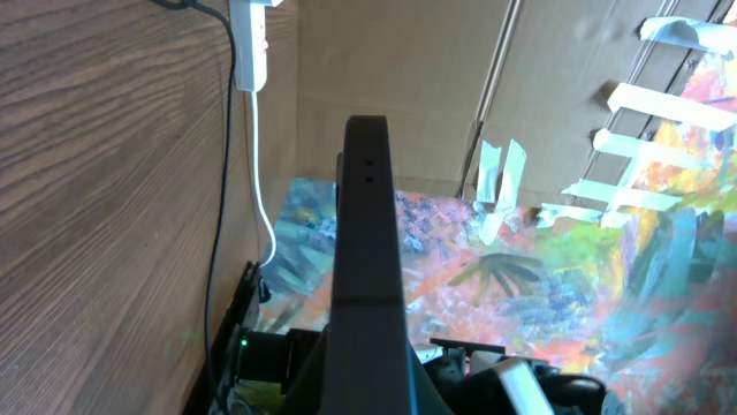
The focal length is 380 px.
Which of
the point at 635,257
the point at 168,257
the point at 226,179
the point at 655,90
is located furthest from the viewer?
the point at 635,257

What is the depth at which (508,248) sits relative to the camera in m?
1.103

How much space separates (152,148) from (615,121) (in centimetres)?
97.0

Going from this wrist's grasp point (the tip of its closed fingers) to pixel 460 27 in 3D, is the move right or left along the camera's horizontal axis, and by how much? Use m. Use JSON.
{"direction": "right", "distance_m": 0.189}

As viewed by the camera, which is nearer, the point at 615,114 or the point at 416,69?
the point at 416,69

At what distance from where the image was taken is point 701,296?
3.962ft

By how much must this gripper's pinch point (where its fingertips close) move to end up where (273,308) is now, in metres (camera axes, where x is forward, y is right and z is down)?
(1.141, -0.317, 0.296)

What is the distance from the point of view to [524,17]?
764mm

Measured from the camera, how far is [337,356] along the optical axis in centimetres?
6.3

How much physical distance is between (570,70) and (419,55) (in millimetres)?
337

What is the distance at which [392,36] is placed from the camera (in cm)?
78.2

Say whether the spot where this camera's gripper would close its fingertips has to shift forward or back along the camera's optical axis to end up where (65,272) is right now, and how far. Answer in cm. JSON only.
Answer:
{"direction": "forward", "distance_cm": 11.8}

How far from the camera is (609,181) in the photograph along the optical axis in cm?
97.1

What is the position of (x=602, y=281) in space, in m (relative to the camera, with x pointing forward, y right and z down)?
(1.176, 0.739, 0.232)

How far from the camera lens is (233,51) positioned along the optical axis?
412 millimetres

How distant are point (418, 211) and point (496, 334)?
1.989 feet

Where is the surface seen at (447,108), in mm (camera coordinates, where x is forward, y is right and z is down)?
(866, 180, -230)

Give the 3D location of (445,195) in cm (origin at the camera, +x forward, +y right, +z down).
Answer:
(99.5, 20.0, -3.5)

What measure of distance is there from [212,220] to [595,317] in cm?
131.6

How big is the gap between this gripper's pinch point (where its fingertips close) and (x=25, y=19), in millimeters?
213

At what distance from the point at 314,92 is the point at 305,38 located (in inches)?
4.48

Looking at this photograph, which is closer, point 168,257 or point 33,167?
point 33,167

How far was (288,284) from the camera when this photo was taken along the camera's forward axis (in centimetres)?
118.6

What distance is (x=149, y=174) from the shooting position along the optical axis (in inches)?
11.28

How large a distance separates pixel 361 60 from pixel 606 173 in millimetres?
686

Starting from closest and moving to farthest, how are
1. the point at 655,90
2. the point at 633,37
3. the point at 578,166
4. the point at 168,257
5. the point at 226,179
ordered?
the point at 168,257
the point at 226,179
the point at 633,37
the point at 655,90
the point at 578,166
